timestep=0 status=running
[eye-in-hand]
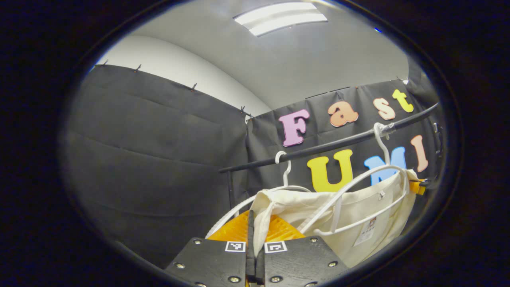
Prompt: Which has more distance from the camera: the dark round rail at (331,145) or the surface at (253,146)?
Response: surface at (253,146)

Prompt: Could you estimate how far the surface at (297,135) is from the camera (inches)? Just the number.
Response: 40.1

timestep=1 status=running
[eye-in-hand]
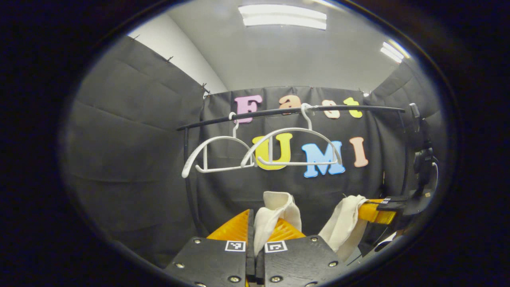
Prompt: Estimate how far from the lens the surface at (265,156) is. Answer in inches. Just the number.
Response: 39.1

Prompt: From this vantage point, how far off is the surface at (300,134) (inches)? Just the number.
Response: 40.0

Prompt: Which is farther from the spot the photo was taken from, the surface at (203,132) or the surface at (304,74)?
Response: surface at (304,74)

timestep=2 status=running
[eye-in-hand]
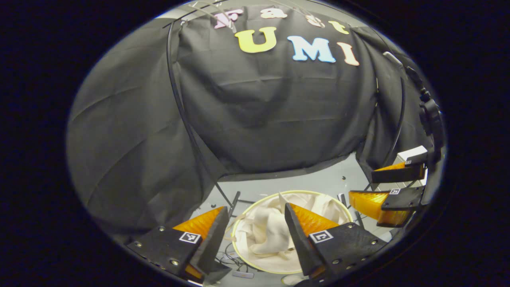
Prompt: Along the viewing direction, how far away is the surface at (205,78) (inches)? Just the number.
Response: 29.4

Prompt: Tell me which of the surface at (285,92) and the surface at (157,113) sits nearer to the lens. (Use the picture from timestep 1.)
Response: surface at (157,113)

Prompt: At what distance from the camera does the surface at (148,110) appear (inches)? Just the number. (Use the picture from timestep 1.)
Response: 25.4

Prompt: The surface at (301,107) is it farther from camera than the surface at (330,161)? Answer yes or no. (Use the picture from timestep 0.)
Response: yes

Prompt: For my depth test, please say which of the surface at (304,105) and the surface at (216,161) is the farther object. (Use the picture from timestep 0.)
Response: surface at (304,105)

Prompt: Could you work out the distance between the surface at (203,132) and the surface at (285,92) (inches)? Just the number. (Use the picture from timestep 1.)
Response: 37.3

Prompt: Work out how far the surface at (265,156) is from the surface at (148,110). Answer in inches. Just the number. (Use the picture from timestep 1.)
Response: 38.7

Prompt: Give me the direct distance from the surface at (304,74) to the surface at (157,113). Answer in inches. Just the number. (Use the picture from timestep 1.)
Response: 115.1

